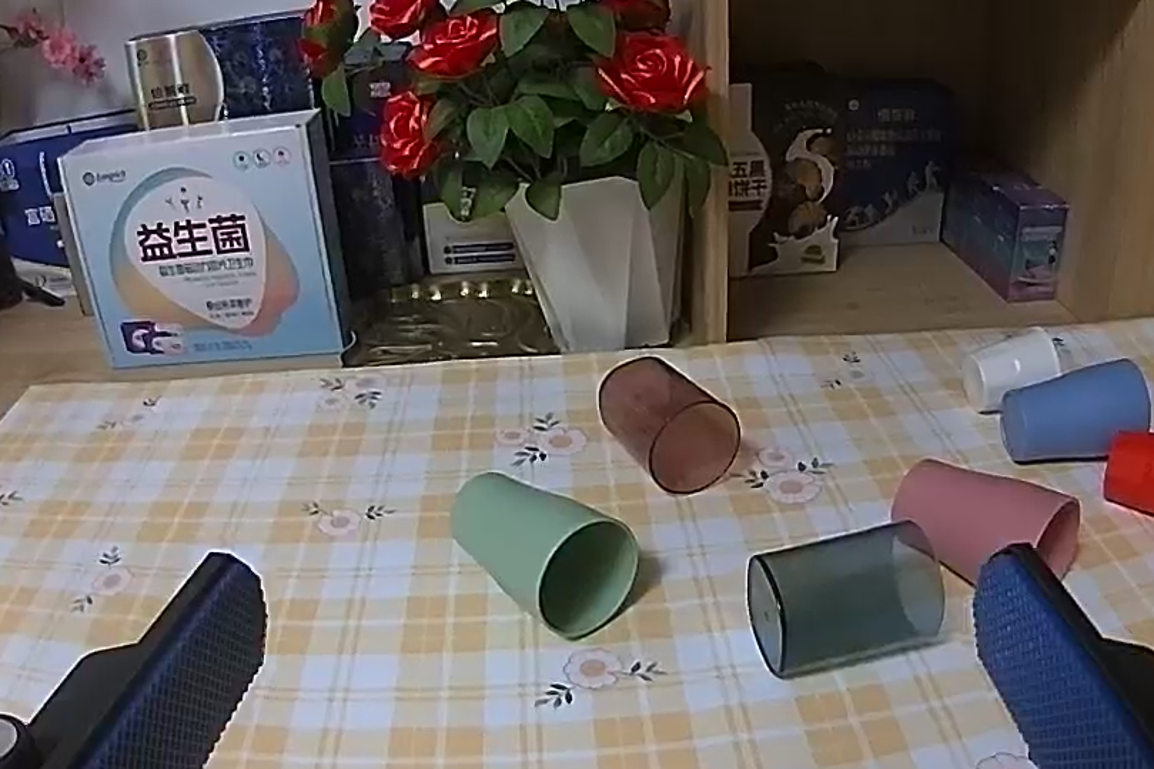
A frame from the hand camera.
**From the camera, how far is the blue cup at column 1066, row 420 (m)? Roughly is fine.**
roughly 0.57 metres

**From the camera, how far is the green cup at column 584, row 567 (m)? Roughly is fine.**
roughly 0.49 metres

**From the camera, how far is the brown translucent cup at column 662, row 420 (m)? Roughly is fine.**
roughly 0.57 metres

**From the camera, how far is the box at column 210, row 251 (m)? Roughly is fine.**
roughly 0.80 metres

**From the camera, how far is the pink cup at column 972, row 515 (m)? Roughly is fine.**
roughly 0.47 metres

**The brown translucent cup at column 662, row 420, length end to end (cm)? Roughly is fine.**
roughly 11 centimetres

